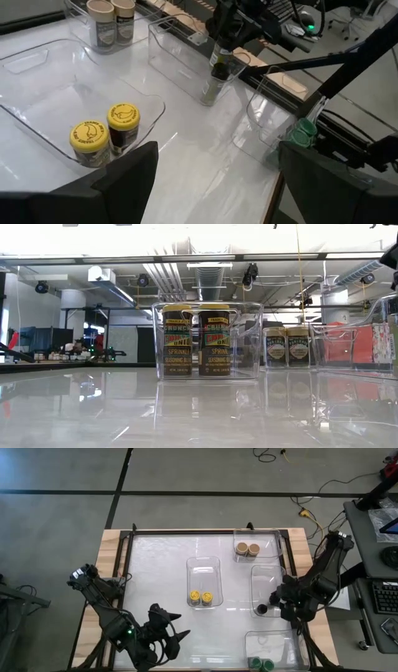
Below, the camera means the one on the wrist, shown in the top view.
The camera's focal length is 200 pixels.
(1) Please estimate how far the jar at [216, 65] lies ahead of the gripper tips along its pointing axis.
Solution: The jar at [216, 65] is 400mm ahead.
